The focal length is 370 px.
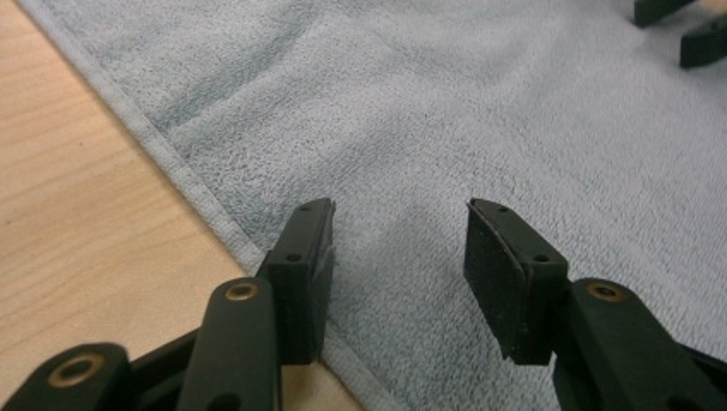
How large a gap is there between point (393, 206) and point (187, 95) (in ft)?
0.279

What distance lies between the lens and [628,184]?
0.162m

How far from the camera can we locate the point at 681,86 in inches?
8.40

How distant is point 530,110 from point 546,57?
1.81 inches

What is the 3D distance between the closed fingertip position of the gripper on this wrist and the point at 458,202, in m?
0.026

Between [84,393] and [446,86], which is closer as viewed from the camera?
[84,393]

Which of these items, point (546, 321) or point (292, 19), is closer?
point (546, 321)

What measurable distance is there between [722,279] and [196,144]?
19.6 cm

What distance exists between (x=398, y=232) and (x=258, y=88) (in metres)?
0.075

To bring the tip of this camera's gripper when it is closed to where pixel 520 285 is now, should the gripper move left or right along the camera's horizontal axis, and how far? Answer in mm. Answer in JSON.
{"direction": "right", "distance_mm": 19}

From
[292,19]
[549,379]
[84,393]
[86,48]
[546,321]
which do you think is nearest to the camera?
[84,393]

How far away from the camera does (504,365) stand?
0.092 meters

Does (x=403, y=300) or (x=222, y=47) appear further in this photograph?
(x=222, y=47)

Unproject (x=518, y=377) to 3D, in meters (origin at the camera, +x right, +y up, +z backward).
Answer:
(0.039, -0.043, -0.091)

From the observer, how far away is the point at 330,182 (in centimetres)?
11.4

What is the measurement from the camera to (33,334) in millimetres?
89

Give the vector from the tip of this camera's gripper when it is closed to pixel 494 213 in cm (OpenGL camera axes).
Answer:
(2.1, 0.5, 2.3)

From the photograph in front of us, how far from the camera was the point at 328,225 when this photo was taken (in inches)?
3.51

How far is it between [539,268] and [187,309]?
0.286 feet

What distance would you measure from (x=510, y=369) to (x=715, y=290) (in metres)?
0.099

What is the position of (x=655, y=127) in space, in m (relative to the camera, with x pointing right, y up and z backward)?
(0.150, 0.040, -0.188)

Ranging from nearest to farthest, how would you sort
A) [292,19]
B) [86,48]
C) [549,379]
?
[549,379] → [86,48] → [292,19]

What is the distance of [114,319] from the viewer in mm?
95

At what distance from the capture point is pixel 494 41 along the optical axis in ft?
0.630

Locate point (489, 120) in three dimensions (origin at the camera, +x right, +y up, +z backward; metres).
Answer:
(0.056, 0.037, -0.162)

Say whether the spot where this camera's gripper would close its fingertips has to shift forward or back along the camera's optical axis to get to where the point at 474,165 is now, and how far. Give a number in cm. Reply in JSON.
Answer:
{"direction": "forward", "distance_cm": 2.9}

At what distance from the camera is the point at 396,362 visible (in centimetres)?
8.8
